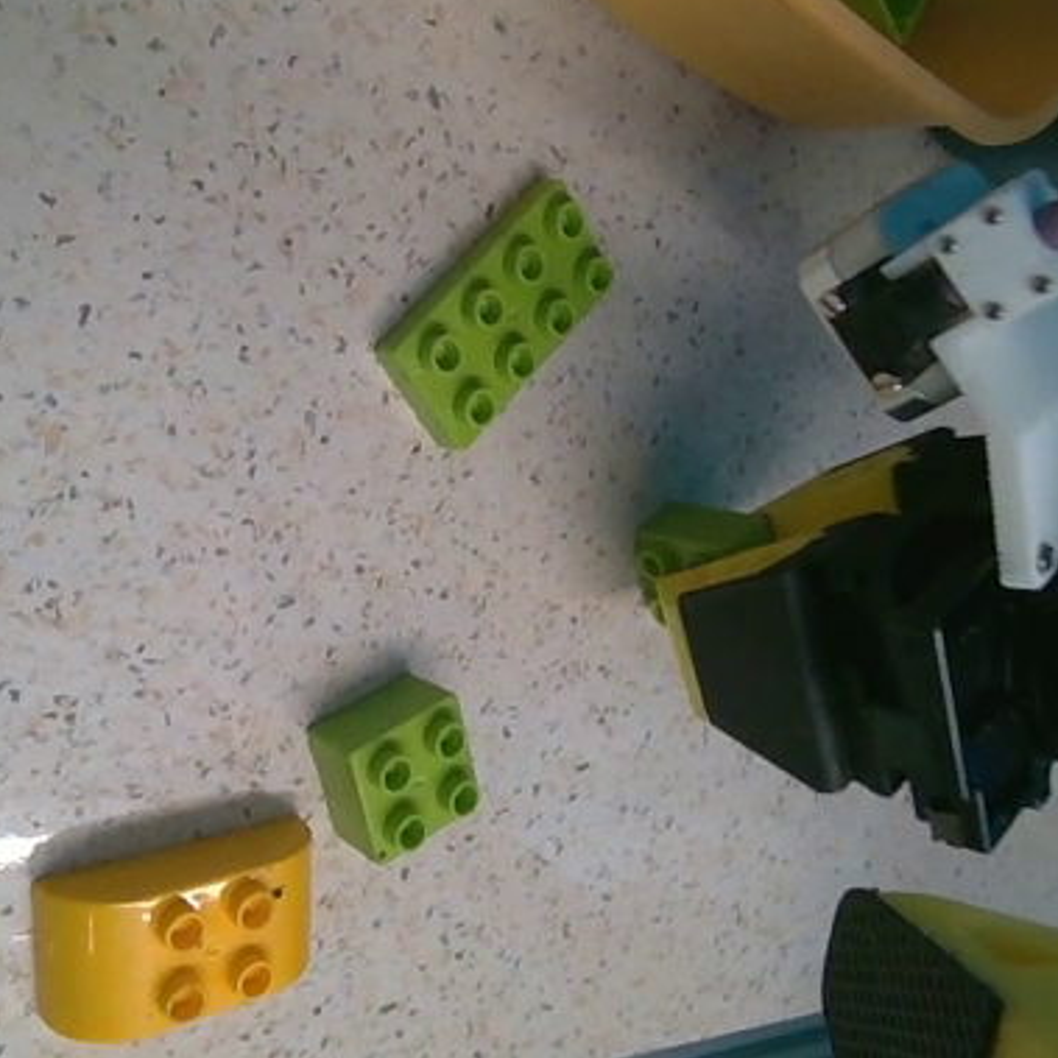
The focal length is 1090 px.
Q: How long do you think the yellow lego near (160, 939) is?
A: 59 millimeters
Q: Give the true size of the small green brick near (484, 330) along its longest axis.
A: 62 millimeters
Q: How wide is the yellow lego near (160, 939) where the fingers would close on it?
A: 35 millimeters
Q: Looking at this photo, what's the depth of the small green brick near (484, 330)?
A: 251 millimeters
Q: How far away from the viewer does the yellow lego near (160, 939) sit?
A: 219 millimeters
